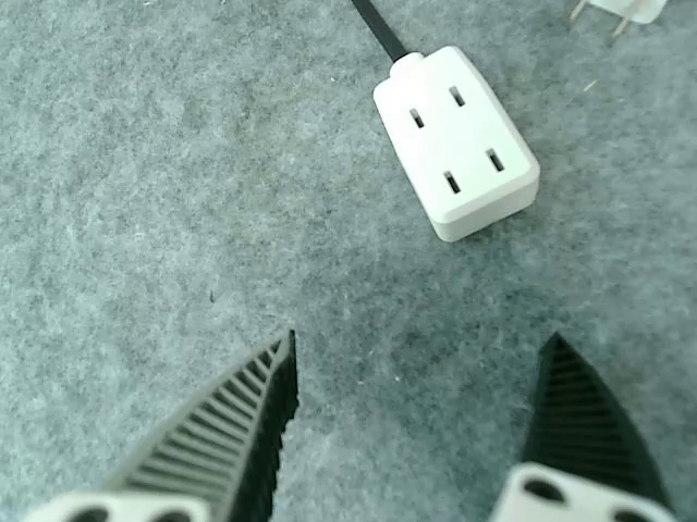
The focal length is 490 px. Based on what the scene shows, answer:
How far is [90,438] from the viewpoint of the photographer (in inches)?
6.81

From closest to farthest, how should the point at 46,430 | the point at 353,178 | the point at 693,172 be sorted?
the point at 693,172, the point at 353,178, the point at 46,430

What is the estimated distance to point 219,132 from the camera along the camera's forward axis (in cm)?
17.8

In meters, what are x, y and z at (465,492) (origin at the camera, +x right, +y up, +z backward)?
(0.032, -0.062, -0.133)

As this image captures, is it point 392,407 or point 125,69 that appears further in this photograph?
point 125,69

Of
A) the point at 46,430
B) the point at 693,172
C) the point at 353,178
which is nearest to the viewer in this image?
the point at 693,172

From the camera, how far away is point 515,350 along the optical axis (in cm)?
13.5

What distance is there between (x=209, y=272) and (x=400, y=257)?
67mm

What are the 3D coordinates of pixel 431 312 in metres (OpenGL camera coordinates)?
(0.025, -0.015, -0.144)

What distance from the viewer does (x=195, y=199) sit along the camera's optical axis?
176 mm

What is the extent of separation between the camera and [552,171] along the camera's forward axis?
0.14 meters

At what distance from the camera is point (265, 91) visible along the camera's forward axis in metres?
0.17

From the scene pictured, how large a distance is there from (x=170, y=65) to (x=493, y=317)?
152mm

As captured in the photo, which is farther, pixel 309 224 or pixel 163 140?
pixel 163 140

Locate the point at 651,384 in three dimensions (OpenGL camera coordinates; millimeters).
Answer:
(76, -31, -123)

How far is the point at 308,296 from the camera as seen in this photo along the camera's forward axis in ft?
0.51

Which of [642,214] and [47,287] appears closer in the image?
[642,214]

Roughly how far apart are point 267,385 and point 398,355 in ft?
0.18

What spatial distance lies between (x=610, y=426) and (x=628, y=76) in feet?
0.34

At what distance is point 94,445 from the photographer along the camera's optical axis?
17.2 centimetres

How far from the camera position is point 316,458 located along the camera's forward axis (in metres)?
0.15

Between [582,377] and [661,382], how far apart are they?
0.127 ft

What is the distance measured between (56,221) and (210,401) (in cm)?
13.9
